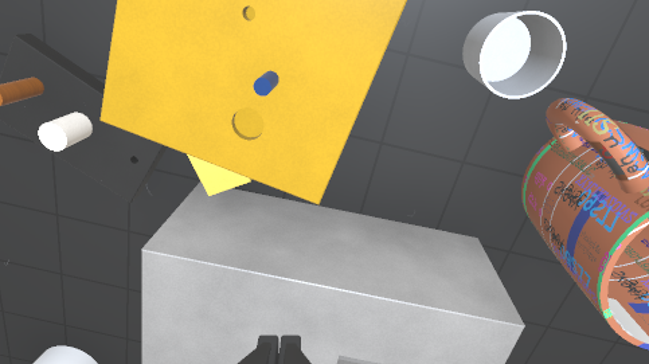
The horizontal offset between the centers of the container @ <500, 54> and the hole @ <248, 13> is 10.0 cm.
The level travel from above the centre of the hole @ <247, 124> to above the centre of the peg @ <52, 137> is 10.4 cm.
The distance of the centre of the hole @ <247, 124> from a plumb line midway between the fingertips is 8.4 cm.
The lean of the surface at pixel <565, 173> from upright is 2 degrees.
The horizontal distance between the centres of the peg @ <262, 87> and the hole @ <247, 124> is 1.7 cm.
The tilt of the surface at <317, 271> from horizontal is 90 degrees.
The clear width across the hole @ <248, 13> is 0.4 cm.
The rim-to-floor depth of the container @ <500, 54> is 3.1 cm.
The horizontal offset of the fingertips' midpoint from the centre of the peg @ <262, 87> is 9.8 cm.
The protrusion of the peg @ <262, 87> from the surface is 1.5 cm.
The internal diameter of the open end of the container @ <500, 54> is 3.0 cm.
